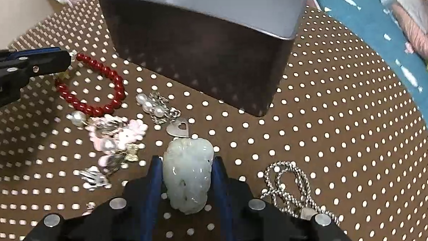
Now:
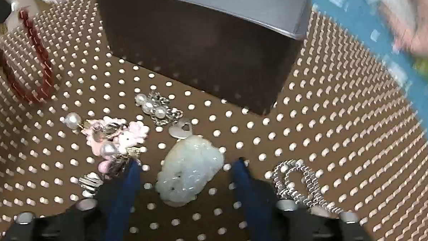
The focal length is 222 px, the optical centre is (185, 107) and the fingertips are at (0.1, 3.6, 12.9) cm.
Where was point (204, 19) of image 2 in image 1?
[201, 24]
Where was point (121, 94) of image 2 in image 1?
[124, 94]
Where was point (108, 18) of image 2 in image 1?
[111, 23]
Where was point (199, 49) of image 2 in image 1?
[197, 52]
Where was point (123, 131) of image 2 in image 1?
[123, 128]
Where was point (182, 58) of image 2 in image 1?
[182, 61]
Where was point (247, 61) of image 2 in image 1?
[242, 65]
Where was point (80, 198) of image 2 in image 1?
[81, 189]
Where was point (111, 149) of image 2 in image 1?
[111, 145]
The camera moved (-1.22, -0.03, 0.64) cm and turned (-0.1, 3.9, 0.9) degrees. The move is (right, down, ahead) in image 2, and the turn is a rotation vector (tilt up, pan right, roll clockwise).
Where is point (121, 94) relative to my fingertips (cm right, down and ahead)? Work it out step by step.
In image 1: (124, 94)
Lens distortion: small
With the camera's turn undone = (124, 94) rotated by (0.1, -3.9, -0.9) degrees = (107, 94)
Parallax in x = 107 - 121 = -14 px
Pixels from centre = 107 - 185 = -78 px
Depth = (focal length × move right - pixels from centre × move ahead) / parallax = (222 × (-1.22) - (-78) × 0.64) / (-14) = (-270.84 - (-49.92)) / (-14) = -220.92 / (-14) = 15.8 cm
Right of the camera ≈ -4.7 cm
Down from the camera ≈ -1.0 cm
From the fingertips = (right, down, depth) - fingertips = (-4.7, -1.0, 15.8) - (0.1, 3.6, 12.9) = (-4.8, -4.6, 2.9) cm
Would closing now pinch that exact spot? no
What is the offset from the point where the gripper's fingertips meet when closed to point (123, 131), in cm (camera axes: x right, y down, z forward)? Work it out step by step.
In image 1: (123, 128)
Lens distortion: too large to triangulate
Depth ≈ 13.5 cm
Right of the camera = (x - centre x) × depth / focal length = (123 - 185) × 13.5 / 222 = -3.8 cm
Down from the camera = (y - centre y) × depth / focal length = (131 - 107) × 13.5 / 222 = 1.5 cm
From the fingertips = (right, down, depth) - fingertips = (-3.8, 1.5, 13.5) - (0.1, 3.6, 12.9) = (-3.9, -2.1, 0.6) cm
Would closing now pinch that exact spot? no
